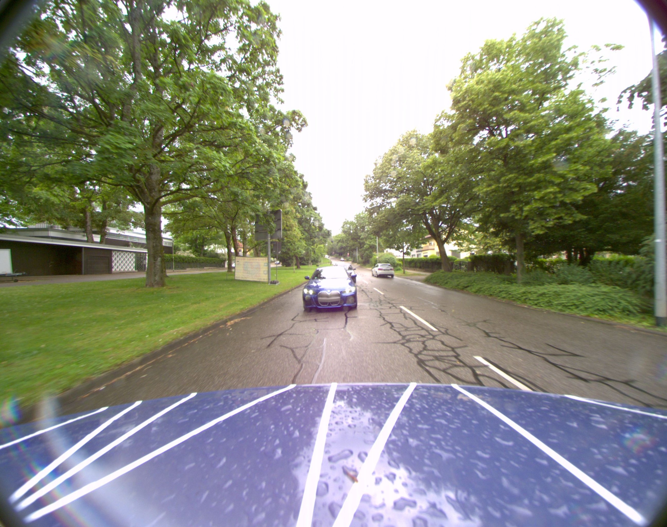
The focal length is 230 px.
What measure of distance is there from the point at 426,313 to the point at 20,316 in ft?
38.1

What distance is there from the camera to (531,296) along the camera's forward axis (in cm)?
867

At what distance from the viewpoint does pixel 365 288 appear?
1463 centimetres

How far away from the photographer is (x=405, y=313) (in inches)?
301

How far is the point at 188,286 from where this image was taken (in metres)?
13.7

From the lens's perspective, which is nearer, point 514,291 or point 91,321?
point 91,321

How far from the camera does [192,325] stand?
6.35 m

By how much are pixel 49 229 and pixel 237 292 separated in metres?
30.9

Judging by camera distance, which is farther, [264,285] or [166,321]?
[264,285]

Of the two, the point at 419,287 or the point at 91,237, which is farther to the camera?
the point at 91,237

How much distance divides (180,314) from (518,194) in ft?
42.7

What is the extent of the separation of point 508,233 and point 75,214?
44.0m

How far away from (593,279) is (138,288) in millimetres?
19878

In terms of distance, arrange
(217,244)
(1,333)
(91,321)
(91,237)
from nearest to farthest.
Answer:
(1,333) < (91,321) < (91,237) < (217,244)

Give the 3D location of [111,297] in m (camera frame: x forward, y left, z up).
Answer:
(9.19, 8.75, -1.24)

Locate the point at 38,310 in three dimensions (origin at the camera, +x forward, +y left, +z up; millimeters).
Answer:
(7026, 8888, -1344)

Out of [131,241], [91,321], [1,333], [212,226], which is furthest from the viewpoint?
[131,241]

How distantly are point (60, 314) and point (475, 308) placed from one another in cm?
1321

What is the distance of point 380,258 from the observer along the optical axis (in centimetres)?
3767

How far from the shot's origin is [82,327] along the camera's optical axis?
5.93 metres

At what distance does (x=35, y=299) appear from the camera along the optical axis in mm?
8494

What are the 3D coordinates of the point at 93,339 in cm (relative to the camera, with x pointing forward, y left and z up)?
(523, 539, -163)

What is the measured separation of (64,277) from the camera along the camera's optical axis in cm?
2118
